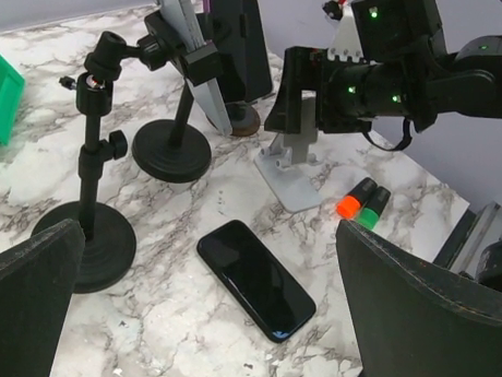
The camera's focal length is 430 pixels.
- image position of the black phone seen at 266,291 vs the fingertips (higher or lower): lower
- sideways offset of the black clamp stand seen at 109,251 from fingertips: 122 mm left
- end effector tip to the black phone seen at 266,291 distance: 366 mm
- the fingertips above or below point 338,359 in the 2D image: above
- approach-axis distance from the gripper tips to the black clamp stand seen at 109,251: 153 mm
